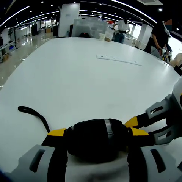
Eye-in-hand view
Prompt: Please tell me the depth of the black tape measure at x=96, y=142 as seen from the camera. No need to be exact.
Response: 7 centimeters.

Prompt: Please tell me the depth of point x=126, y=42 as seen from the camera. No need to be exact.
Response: 283 centimeters.

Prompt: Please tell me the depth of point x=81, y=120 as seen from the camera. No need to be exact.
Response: 17 centimeters.

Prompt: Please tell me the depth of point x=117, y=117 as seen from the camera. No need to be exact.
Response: 18 centimeters.

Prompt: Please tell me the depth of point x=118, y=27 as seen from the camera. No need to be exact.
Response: 203 centimeters.

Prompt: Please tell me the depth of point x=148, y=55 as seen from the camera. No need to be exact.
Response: 82 centimeters.

